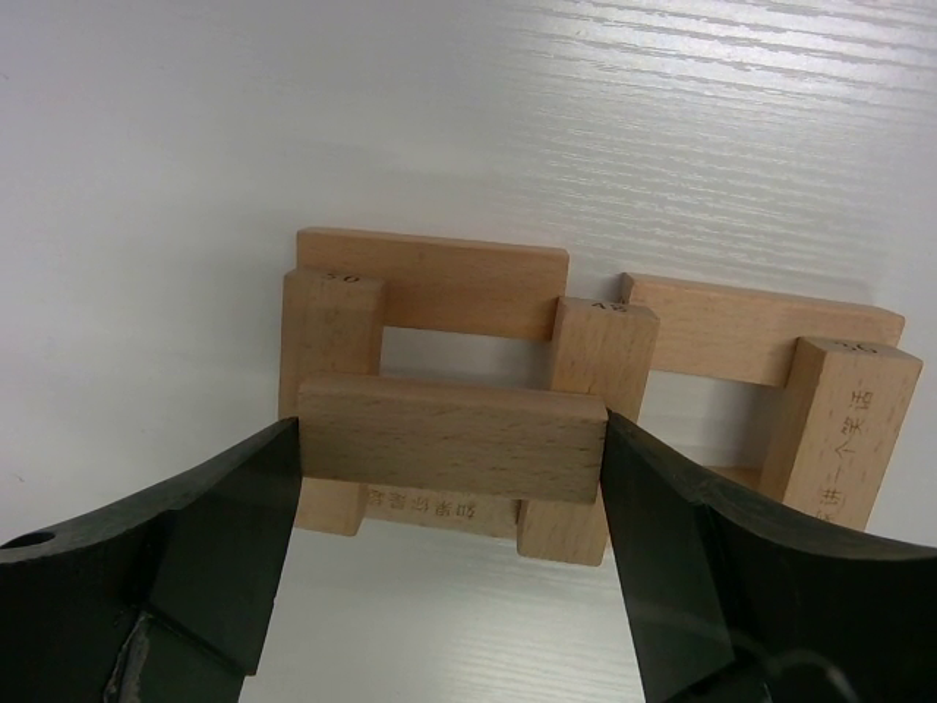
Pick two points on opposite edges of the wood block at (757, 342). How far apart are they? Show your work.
True size ≈ 2.5 cm
Edges: (752, 381), (764, 291)
Apparent size = √((764 - 752)² + (381 - 291)²) = 91 px
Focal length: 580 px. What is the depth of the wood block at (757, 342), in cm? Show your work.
Distance = focal length × true size / apparent size = 580 × 2.5 / 91 = 15.9 cm
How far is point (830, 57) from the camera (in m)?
0.149
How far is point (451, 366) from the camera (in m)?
0.181
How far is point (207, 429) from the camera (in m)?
0.194
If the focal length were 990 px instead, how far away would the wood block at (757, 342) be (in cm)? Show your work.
Distance = focal length × true size / apparent size = 990 × 2.5 / 91 = 27.2 cm
